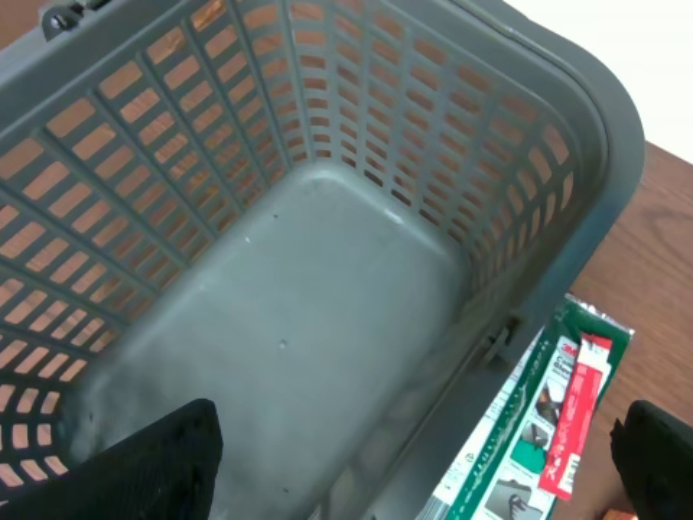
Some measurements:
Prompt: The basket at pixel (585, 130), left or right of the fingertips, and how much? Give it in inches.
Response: Right by 3.8 inches.

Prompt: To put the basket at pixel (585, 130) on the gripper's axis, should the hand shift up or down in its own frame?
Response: Up.

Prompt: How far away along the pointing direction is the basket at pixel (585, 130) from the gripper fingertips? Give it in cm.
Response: Approx. 19.9 centimeters.

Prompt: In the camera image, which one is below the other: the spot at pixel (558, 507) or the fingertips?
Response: The spot at pixel (558, 507).

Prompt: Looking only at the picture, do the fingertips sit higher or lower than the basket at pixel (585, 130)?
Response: Lower.

